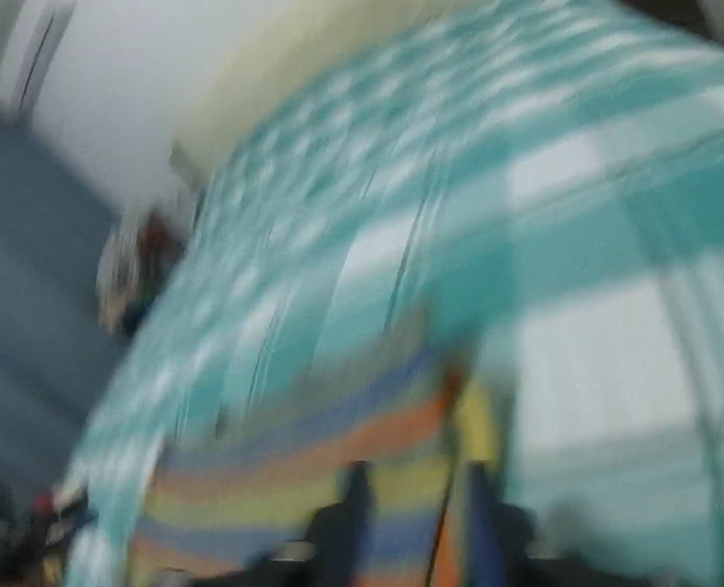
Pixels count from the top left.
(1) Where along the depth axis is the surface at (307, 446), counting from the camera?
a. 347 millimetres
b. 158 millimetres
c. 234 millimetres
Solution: c. 234 millimetres
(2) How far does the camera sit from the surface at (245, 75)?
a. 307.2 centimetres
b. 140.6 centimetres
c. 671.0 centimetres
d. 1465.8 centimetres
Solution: b. 140.6 centimetres
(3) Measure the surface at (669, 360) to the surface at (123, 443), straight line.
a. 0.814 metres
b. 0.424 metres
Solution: a. 0.814 metres
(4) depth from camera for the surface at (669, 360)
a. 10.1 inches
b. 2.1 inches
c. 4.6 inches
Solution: c. 4.6 inches
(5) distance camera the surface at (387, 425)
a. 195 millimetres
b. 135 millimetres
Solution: a. 195 millimetres
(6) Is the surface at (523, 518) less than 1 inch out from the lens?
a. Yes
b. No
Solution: b. No
